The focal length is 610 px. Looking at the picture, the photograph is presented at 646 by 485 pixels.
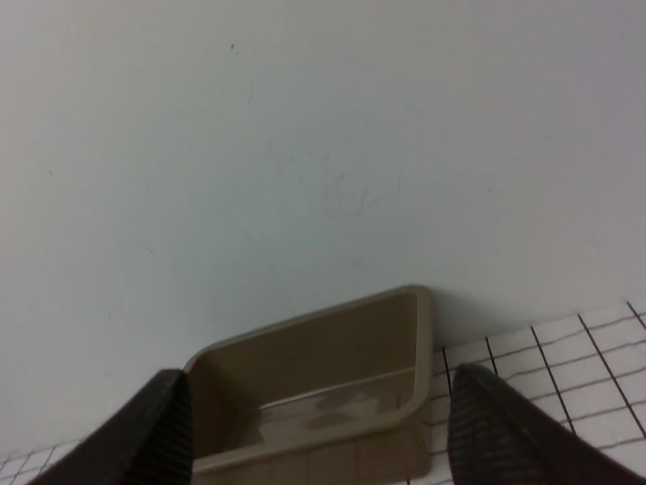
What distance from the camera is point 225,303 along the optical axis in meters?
0.720

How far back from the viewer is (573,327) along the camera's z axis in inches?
25.01

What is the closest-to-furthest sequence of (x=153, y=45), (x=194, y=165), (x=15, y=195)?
(x=153, y=45) → (x=194, y=165) → (x=15, y=195)

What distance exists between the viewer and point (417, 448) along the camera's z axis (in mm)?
510

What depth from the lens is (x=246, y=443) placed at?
68.2 centimetres

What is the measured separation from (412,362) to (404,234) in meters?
0.146

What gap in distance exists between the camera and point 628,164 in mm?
580

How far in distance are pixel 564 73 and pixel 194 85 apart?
0.346 meters

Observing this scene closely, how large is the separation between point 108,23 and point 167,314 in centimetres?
33.6

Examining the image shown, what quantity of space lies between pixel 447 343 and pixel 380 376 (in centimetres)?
8.5

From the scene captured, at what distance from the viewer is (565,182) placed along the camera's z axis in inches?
23.46

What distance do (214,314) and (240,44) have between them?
31.6cm

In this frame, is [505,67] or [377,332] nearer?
[505,67]

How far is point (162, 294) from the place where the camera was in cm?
73.0

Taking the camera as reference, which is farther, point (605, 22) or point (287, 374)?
point (287, 374)

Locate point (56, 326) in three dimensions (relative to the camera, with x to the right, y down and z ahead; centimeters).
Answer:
(-34.5, 10.8, 77.7)

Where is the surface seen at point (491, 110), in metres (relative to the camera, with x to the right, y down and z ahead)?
(0.156, -0.122, 0.577)

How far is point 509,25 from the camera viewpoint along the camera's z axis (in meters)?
0.543

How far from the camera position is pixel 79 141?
2.162 ft

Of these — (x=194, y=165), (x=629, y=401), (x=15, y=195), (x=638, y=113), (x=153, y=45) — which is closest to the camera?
(x=629, y=401)

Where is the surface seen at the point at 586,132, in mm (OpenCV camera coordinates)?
(240, -100, 573)

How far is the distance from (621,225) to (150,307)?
1.727 feet
